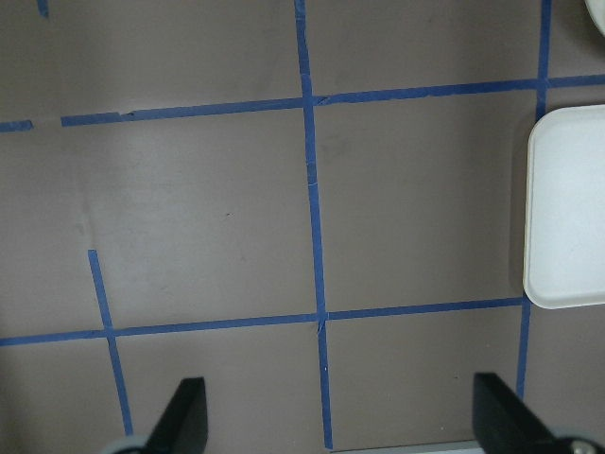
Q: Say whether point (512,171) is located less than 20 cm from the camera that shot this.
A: no
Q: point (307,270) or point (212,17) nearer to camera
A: point (212,17)
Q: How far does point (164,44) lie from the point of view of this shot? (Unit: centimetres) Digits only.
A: 42.2
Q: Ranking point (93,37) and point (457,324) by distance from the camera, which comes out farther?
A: point (457,324)
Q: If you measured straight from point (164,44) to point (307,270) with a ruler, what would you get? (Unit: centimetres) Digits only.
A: 27.3
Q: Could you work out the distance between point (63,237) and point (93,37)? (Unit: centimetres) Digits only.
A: 21.0
